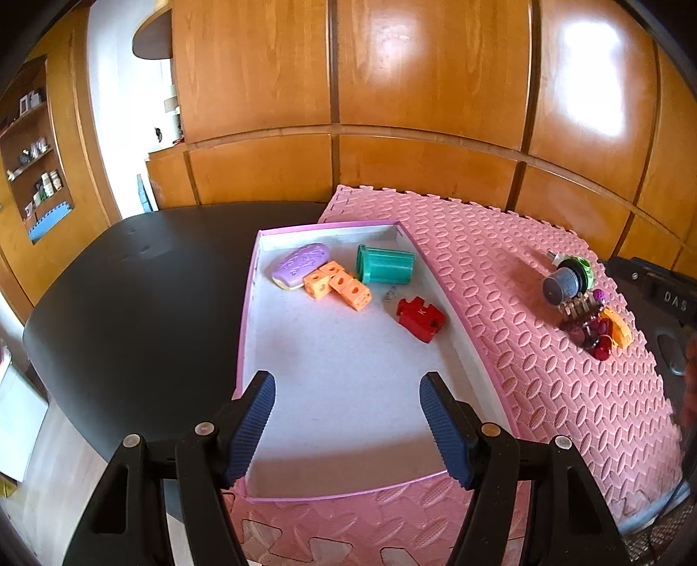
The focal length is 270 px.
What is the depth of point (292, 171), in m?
0.51
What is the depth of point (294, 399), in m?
0.20
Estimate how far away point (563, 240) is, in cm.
41.0
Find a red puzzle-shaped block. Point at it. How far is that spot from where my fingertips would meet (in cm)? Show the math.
Where the fingertips would meet: pixel (346, 374), depth ~ 13.1 cm
Red puzzle-shaped block: pixel (421, 318), depth ~ 23.6 cm
Ahead = object depth - fingertip depth = 23.6 - 13.1 = 10.5 cm
Right of the fingertips ~ 6.8 cm
Down from the fingertips ~ -2.1 cm
Distance = sqrt(ahead**2 + right**2 + down**2) = sqrt(10.5**2 + 6.8**2 + (-2.1)**2) = 12.7 cm
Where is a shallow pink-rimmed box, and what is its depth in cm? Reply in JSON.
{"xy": [348, 385], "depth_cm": 20.5}
